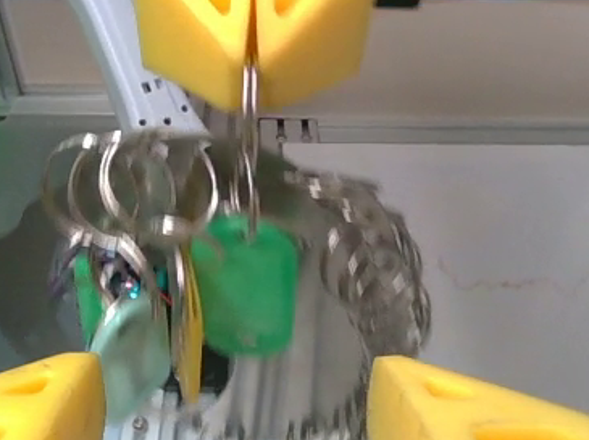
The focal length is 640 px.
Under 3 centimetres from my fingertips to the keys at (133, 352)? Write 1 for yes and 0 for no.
0
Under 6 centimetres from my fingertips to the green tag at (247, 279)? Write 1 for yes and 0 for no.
1
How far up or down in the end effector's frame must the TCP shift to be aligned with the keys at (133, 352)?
down 2.1 centimetres
